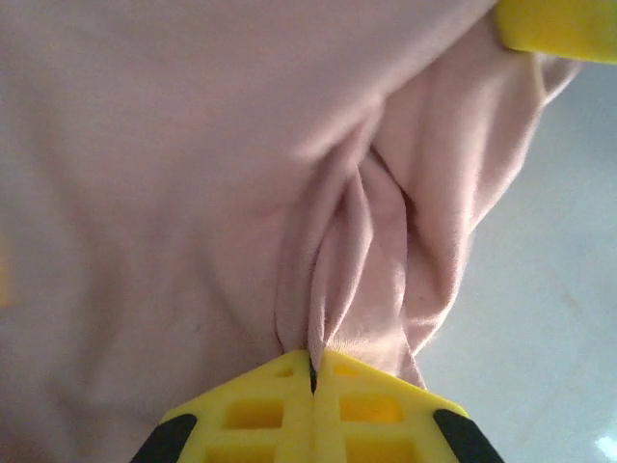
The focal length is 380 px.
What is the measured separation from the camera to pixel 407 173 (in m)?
0.136

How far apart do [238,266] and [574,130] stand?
7.34 inches

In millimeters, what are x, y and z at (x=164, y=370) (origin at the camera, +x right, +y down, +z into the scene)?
(-46, 45, 120)

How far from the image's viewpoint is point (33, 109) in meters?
0.112

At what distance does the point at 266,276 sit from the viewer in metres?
0.124

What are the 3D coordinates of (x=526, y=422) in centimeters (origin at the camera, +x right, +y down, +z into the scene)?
(9.9, 8.7, 17.0)

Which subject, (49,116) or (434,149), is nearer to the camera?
(49,116)

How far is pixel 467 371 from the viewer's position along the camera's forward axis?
0.163 meters

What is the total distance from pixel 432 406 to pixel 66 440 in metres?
0.111

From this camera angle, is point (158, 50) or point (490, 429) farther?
point (490, 429)

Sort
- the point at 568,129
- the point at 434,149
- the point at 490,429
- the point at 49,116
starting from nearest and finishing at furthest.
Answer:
the point at 49,116
the point at 434,149
the point at 490,429
the point at 568,129

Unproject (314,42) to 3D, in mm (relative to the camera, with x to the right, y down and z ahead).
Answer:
(2, -60, 121)

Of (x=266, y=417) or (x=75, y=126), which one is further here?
(x=75, y=126)

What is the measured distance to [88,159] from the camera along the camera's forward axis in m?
0.115

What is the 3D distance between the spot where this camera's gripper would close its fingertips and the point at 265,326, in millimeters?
32

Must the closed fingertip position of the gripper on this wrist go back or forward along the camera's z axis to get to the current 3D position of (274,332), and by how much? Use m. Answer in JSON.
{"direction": "forward", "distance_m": 0.028}

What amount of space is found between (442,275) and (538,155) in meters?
0.095

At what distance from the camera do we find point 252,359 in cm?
12.3

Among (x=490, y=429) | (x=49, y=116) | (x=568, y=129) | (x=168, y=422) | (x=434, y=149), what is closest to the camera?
(x=168, y=422)

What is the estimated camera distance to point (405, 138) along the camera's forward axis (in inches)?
5.31

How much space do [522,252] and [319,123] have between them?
12.0cm

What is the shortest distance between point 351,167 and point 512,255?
0.330ft

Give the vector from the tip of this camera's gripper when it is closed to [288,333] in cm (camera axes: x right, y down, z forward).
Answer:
(-0.8, -0.4, 2.2)

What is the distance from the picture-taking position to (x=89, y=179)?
0.379ft

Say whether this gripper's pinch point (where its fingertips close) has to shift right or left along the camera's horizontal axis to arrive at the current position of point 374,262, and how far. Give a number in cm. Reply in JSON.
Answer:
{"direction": "right", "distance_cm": 2.1}

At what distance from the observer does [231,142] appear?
122 millimetres
